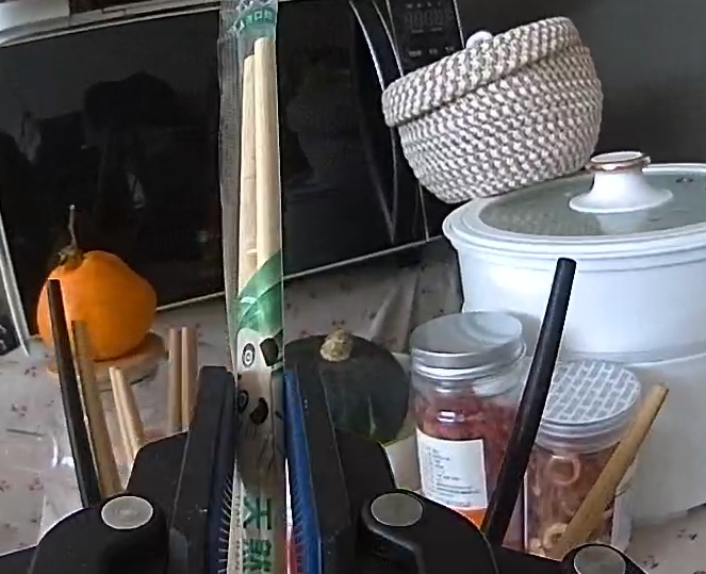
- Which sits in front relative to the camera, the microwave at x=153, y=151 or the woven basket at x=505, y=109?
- The woven basket.
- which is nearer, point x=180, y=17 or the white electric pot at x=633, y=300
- The white electric pot at x=633, y=300.
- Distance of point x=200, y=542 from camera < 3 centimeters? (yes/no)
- No.
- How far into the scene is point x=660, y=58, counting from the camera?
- Approximately 58.6 centimeters.
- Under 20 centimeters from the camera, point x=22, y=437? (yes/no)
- No.
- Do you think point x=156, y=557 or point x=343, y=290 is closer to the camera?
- Point x=156, y=557.
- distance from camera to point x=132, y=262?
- Approximately 51.5 centimeters.
